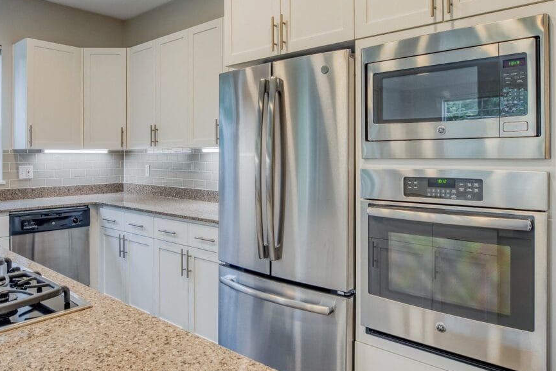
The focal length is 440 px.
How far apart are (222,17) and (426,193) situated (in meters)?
2.36

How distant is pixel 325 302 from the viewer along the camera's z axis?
206 cm

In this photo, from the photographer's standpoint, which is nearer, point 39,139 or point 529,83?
point 529,83

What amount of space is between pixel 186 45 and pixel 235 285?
74.4 inches

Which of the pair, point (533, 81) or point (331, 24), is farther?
point (331, 24)

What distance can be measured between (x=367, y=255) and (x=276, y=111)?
2.56ft

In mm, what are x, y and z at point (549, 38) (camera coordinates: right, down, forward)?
(921, -506, 1523)

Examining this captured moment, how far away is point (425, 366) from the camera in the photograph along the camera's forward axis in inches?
74.0

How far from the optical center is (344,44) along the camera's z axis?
207 centimetres

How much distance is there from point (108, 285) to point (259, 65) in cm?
237

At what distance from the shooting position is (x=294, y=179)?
2.09m

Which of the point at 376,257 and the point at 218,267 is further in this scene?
the point at 218,267

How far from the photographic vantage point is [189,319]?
2.89 metres

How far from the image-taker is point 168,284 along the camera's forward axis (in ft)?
9.93

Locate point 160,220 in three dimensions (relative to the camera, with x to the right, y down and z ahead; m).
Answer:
(-0.83, 0.24, 3.05)

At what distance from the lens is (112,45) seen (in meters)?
4.31

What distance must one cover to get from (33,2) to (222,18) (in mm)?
1974

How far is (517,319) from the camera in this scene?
163 centimetres

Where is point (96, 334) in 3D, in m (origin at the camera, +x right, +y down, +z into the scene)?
(-0.38, 0.31, 0.93)

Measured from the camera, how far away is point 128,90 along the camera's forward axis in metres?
3.85

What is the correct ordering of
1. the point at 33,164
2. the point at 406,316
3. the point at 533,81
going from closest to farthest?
the point at 533,81, the point at 406,316, the point at 33,164

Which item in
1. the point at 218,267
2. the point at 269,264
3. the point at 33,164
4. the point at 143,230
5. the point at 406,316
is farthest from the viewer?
the point at 33,164

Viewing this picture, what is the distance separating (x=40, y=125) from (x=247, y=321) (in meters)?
2.48
